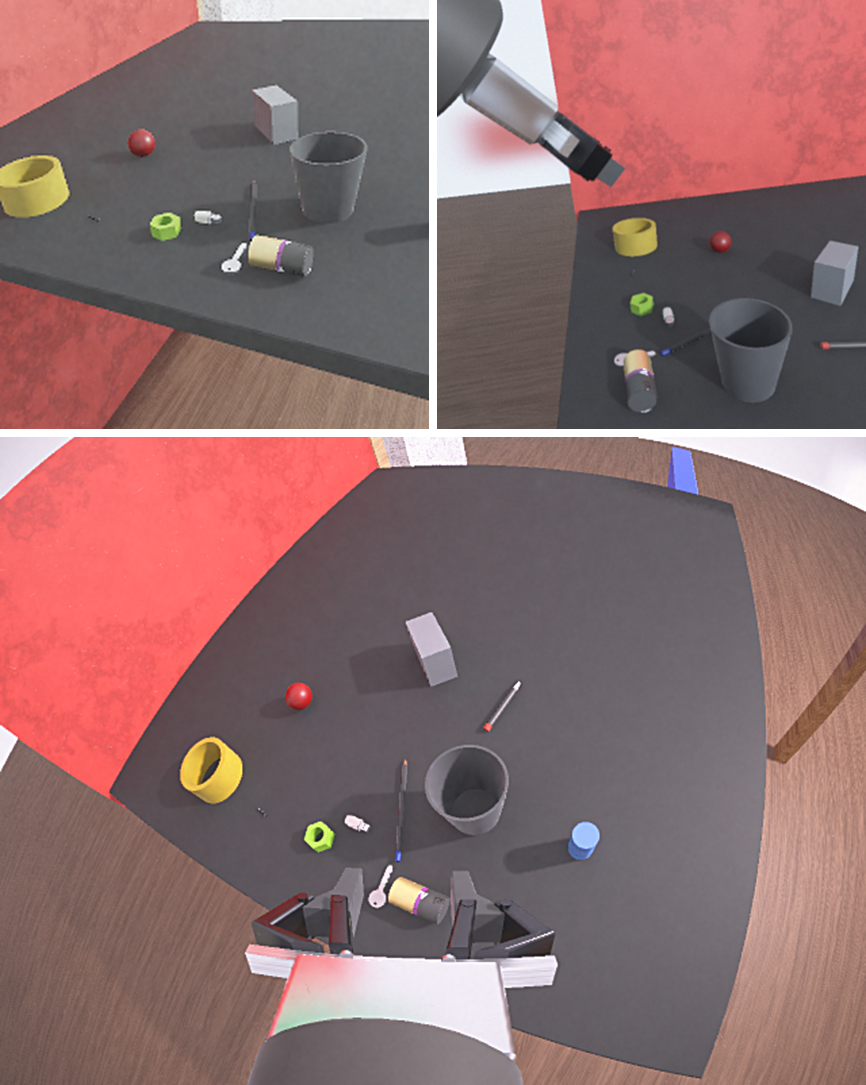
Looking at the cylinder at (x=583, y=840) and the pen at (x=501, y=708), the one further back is the pen.
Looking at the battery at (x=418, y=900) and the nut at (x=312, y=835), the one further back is the nut.
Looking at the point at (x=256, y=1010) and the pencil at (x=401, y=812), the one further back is the point at (x=256, y=1010).
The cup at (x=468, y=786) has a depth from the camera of 0.511 meters.
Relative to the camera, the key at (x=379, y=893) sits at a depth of 0.475 meters.
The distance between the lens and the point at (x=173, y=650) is 0.738 meters.
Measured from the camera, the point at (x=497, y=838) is 0.482 meters away.
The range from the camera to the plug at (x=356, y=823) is 0.514 meters.
